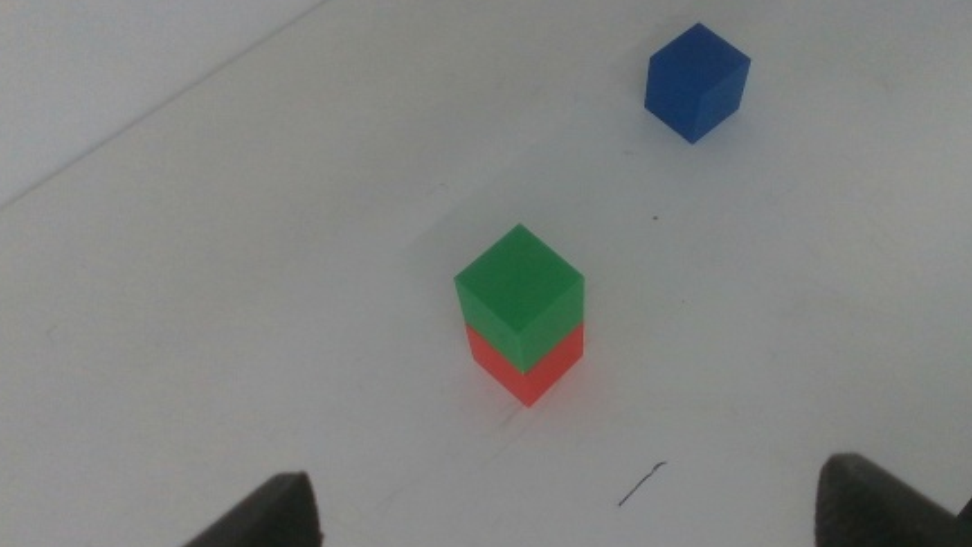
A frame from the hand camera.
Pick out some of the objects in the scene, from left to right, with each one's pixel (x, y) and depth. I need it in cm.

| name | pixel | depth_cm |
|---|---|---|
| green cube | [519, 294] | 42.5 |
| blue cube | [697, 80] | 56.8 |

